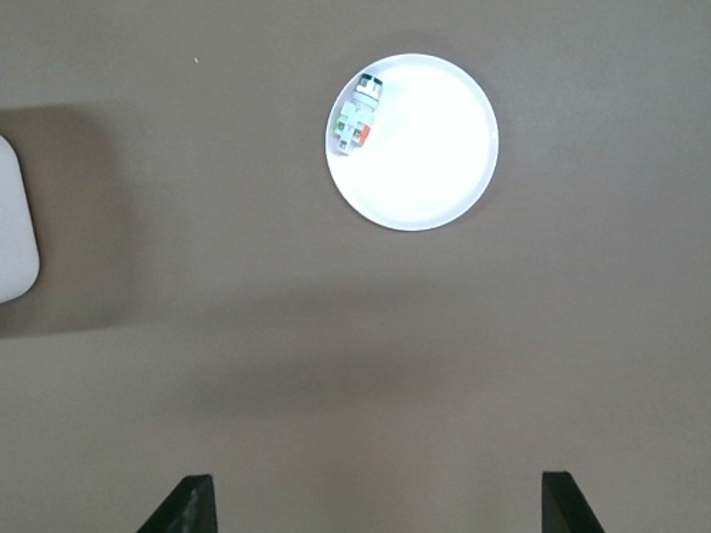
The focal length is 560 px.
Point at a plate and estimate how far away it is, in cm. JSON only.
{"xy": [422, 168], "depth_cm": 60.7}
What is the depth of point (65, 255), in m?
0.639
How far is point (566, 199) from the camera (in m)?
0.608
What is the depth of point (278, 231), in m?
0.626
